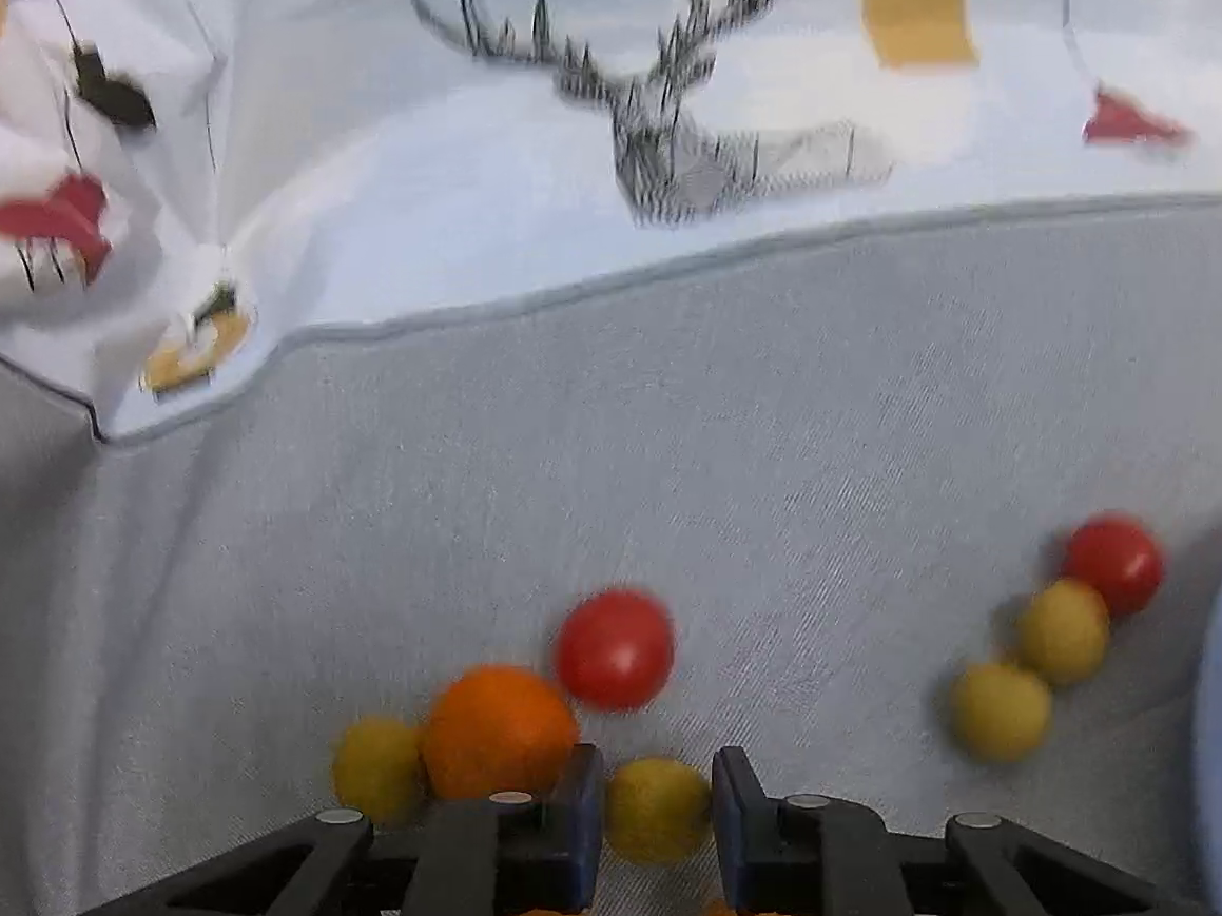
The red tomato located at (616, 648) lies at roughly 0.195 meters from the camera.
The distance from the camera to the small yellow fruit located at (1002, 705) comes out to 0.186 meters.
The width of the red tomato located at (616, 648) is 0.030 meters.
The estimated depth of the yellow-green fruit located at (657, 800) from the camera is 0.141 meters.
